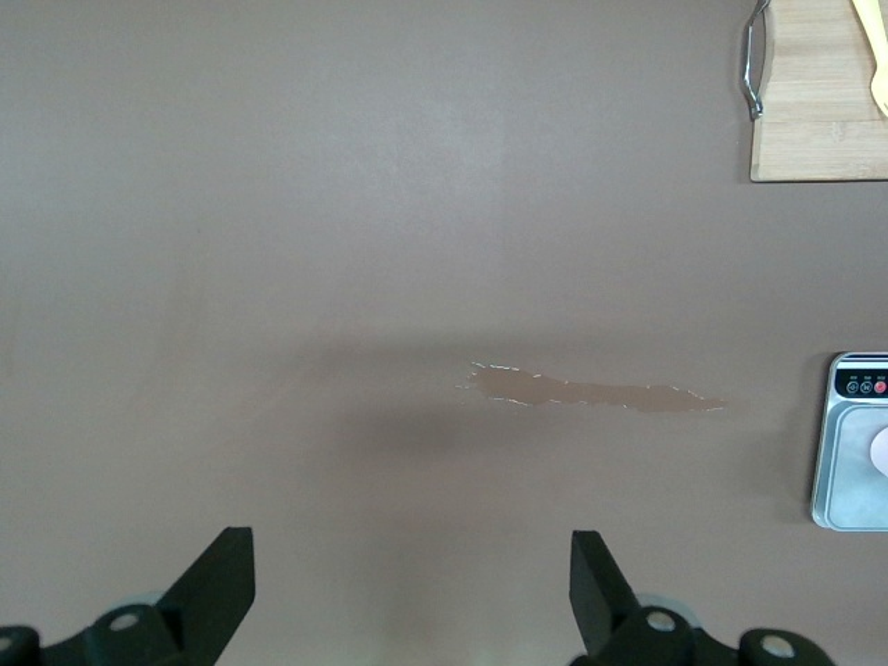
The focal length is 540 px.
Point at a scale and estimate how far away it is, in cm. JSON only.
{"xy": [849, 502], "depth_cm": 57.8}
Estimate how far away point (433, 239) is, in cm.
55.8
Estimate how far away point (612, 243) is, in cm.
55.7
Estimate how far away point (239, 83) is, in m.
0.53
